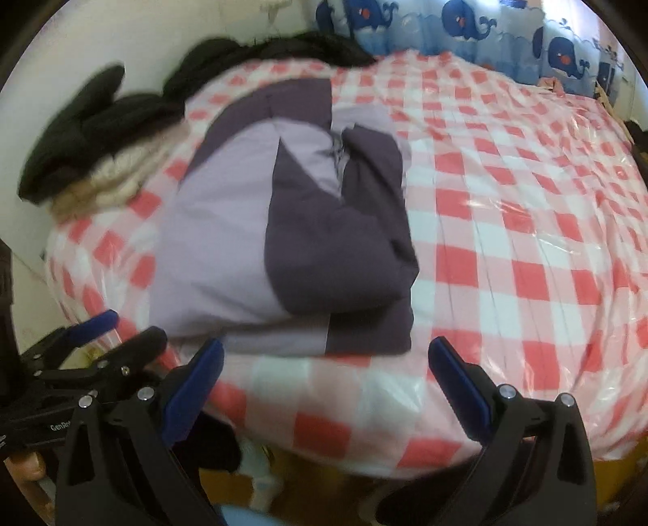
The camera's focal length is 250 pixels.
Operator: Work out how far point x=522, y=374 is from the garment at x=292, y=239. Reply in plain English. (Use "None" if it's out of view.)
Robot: Somewhere around 258mm.
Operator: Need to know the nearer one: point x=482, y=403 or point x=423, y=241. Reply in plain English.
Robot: Point x=482, y=403 sits closer.
